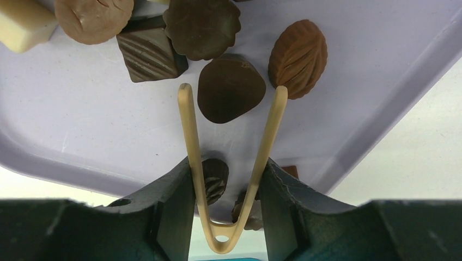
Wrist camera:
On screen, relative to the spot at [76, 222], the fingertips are higher.
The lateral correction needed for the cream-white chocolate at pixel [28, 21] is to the left.
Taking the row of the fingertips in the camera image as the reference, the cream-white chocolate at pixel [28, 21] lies above it.
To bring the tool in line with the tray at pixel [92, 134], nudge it left.
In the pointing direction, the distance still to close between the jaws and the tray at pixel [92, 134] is 7 millimeters.
